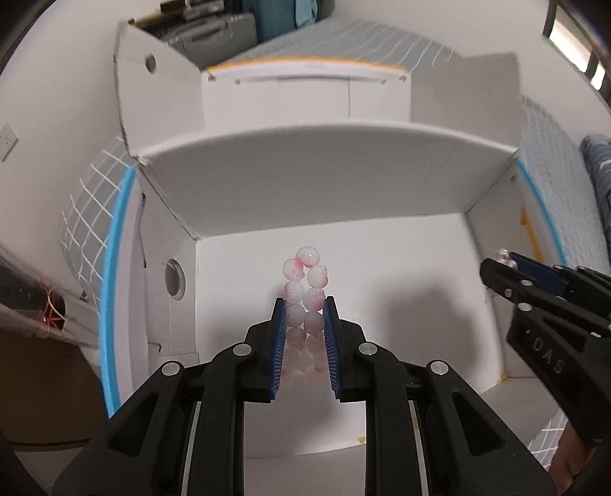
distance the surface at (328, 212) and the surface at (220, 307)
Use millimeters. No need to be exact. 134 mm.
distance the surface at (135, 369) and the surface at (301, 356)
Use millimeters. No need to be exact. 93 mm.
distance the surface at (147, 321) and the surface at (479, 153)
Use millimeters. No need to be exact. 287 mm.
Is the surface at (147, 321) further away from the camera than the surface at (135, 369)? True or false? True.
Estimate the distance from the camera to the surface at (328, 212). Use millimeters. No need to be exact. 220 mm.
